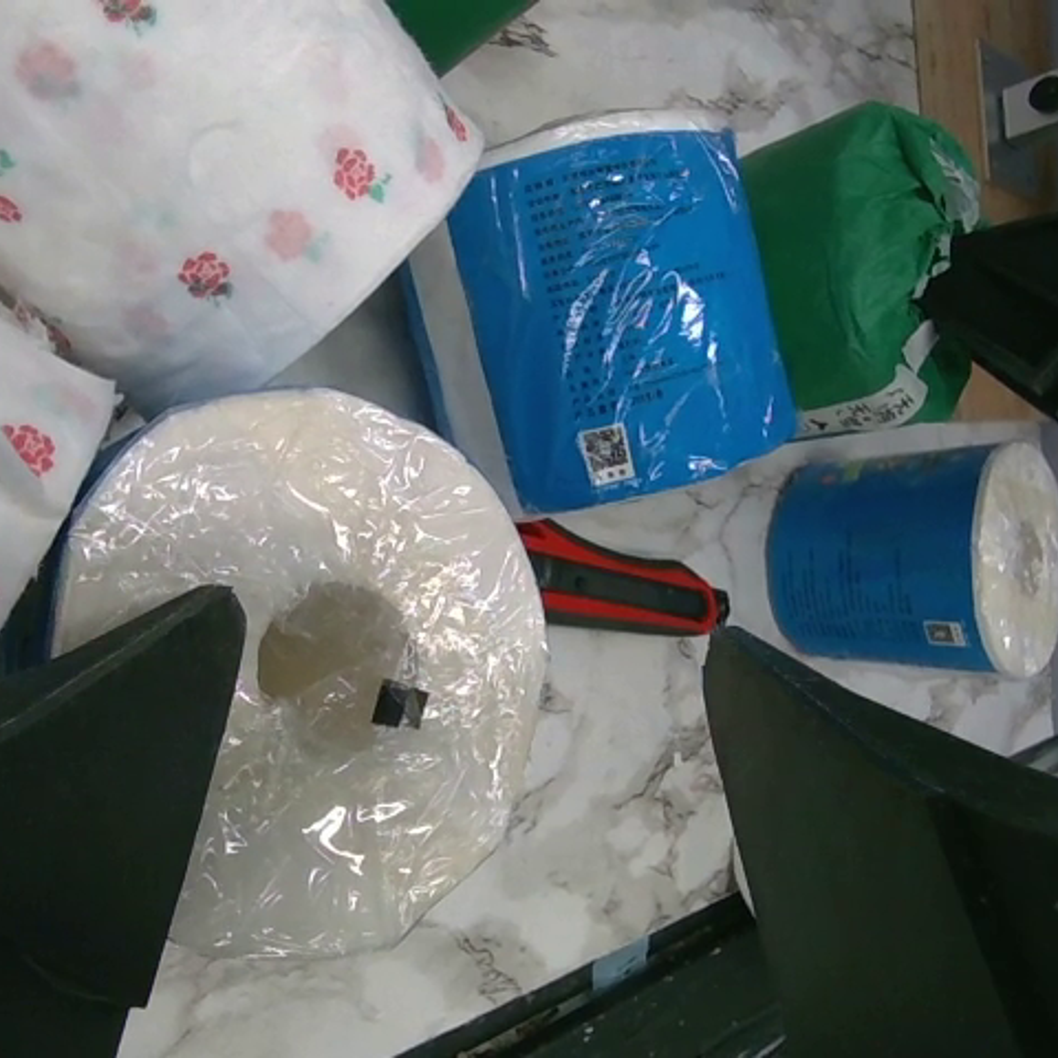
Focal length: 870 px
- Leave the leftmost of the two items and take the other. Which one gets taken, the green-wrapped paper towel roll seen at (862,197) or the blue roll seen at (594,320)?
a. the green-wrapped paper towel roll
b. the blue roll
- a.
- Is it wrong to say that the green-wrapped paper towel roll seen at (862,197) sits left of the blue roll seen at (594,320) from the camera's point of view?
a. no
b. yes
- b.
